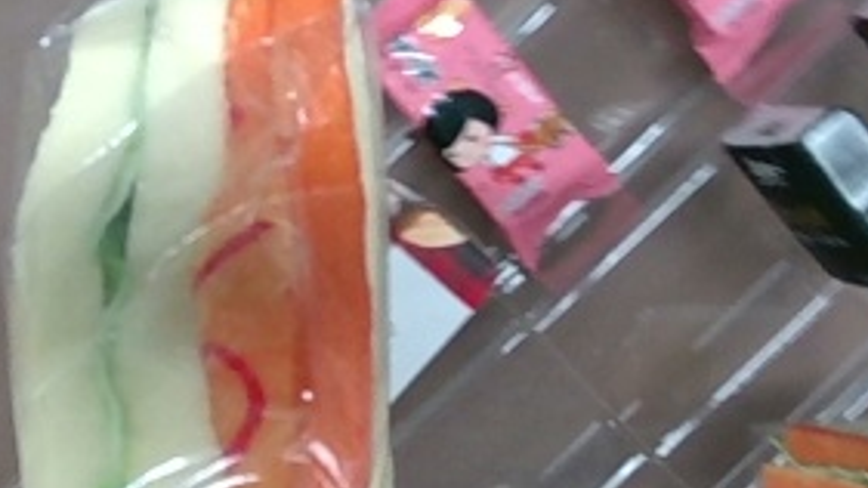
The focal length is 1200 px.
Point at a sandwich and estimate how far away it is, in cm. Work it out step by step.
Position in the image: (208, 399)
Edges: (16, 447), (387, 436)
Span in the image = sqrt((387 - 16)^2 + (447 - 436)^2) = 371 px
True span: about 4.5 cm
Depth = focal length * true span / span in the image = 1200 * 4.5 / 371 = 14.6 cm
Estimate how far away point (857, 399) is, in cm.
56.7
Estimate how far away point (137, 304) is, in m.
0.15
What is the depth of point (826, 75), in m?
0.54
